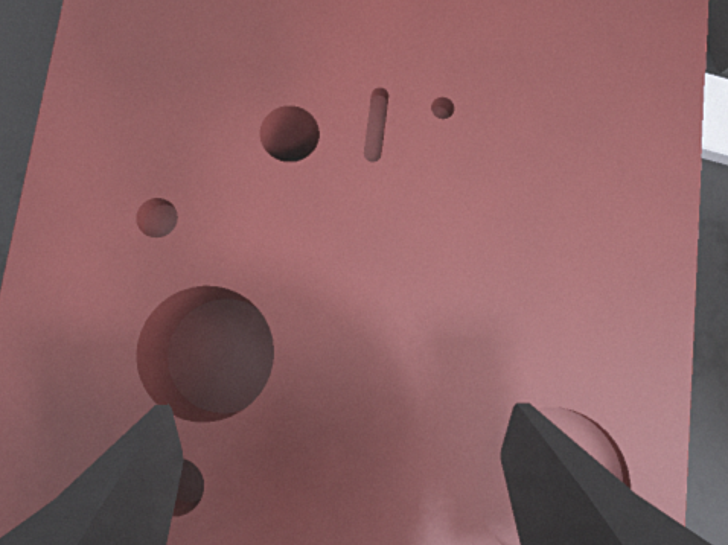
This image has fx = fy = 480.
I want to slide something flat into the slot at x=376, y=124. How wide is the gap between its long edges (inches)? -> 0.2
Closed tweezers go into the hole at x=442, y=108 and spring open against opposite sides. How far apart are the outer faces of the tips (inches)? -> 0.3
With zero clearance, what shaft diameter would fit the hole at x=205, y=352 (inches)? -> 1.4
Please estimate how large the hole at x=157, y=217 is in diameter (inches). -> 0.4
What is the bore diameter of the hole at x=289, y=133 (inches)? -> 0.7
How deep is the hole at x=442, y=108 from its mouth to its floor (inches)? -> 0.2
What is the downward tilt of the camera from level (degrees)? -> 78
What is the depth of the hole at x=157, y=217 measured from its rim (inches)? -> 0.2
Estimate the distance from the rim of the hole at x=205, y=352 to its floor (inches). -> 1.0
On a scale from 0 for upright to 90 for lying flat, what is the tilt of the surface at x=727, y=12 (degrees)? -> 0
